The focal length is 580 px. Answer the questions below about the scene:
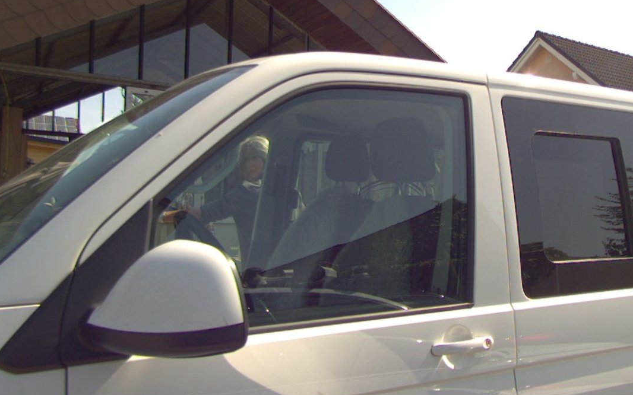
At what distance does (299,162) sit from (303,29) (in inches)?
12.5

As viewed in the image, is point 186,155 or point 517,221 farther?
point 517,221

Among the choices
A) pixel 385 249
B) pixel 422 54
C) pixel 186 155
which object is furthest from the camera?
pixel 385 249

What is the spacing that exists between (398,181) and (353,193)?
5.5 inches

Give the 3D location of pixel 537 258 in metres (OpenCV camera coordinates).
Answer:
(0.64, 0.17, 1.65)

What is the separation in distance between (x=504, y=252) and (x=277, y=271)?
1481 millimetres

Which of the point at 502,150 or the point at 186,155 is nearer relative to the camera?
the point at 186,155

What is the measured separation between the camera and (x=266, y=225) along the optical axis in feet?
9.78

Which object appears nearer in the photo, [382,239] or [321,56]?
[321,56]

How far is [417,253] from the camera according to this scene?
1.65 meters

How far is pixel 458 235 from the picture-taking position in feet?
4.90

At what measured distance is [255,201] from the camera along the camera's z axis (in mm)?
3081

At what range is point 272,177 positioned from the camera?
3.03m

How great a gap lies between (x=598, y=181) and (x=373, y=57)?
791 millimetres

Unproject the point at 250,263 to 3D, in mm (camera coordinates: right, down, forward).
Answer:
(-330, 318, 2968)

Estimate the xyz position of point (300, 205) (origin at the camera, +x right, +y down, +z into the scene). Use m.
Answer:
(-0.07, 0.04, 2.77)

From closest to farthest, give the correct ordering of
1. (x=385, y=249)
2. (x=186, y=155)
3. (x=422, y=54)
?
(x=186, y=155)
(x=422, y=54)
(x=385, y=249)

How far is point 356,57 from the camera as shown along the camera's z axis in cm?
151

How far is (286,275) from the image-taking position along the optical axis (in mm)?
2753

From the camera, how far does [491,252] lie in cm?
163

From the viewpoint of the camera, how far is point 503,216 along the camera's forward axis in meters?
1.45

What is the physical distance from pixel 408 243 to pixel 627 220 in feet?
2.61

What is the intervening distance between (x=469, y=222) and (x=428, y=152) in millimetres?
297
